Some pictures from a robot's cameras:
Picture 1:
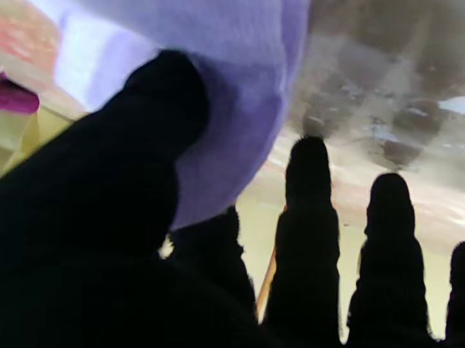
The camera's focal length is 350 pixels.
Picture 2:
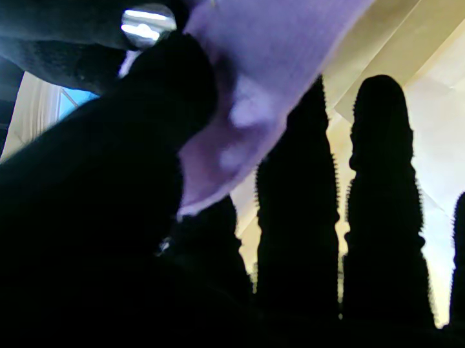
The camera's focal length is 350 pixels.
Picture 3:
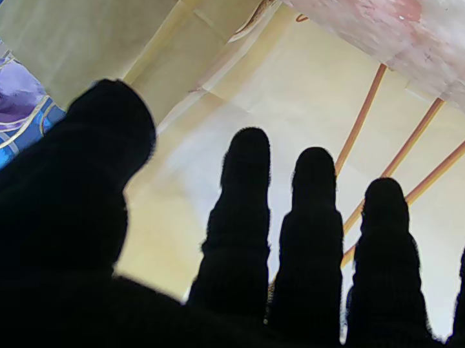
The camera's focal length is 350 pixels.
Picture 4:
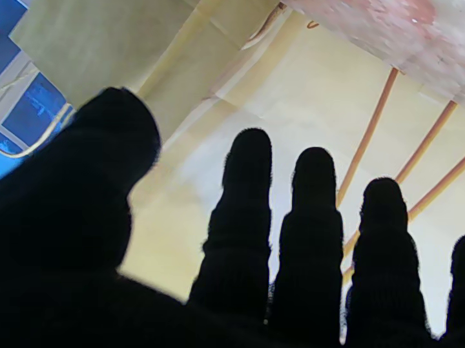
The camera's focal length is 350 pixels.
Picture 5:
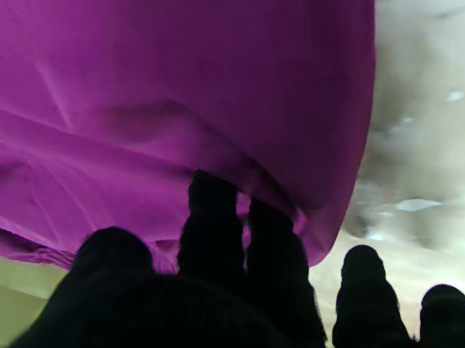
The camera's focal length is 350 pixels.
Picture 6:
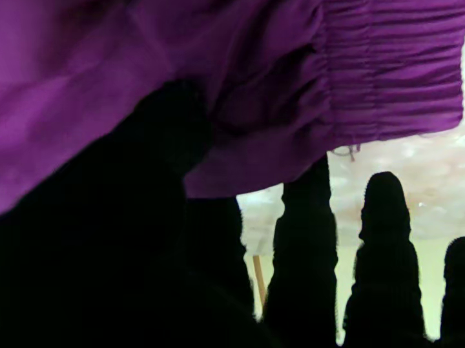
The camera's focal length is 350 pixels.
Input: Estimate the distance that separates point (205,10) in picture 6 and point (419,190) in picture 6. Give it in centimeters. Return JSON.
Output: {"result_cm": 20.7}
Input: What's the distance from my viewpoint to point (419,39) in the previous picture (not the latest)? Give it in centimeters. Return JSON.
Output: {"result_cm": 8.2}
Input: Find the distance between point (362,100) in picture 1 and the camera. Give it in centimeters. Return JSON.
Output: {"result_cm": 10.9}
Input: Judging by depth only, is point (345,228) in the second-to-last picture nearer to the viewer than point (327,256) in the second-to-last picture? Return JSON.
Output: {"result": true}
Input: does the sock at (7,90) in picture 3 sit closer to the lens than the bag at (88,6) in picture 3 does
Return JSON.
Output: {"result": false}
